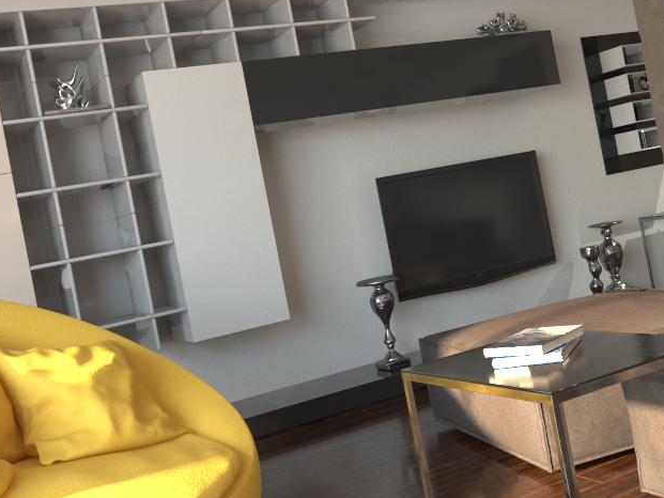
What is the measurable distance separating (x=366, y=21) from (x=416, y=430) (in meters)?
3.08

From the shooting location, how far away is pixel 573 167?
5.87 meters

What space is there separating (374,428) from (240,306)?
0.88m

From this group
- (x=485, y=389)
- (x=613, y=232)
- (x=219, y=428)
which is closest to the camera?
(x=485, y=389)

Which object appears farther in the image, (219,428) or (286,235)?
(286,235)

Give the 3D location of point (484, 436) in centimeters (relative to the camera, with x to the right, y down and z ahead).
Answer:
(56, 69, 348)

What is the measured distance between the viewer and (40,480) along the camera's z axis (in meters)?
2.37

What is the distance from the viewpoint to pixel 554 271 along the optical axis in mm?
5771

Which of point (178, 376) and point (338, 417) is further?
point (338, 417)

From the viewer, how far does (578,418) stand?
300 centimetres

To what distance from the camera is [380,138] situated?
5308 millimetres

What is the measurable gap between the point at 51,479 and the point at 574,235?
4.17m

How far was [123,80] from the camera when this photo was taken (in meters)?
4.71

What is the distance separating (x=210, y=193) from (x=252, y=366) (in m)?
0.99

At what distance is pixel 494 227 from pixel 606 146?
1.12 m

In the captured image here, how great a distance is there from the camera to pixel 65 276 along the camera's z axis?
14.1 ft

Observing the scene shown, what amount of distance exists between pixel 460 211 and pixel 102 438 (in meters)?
3.16

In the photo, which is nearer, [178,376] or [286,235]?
[178,376]

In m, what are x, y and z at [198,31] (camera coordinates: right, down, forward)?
(-0.64, -1.04, 4.50)

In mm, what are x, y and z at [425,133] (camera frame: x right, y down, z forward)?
(543, -676, 5431)

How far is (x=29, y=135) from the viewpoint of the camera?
14.8ft

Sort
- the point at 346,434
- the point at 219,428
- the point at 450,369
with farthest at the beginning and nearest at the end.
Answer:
the point at 346,434, the point at 219,428, the point at 450,369

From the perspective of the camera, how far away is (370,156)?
528 centimetres
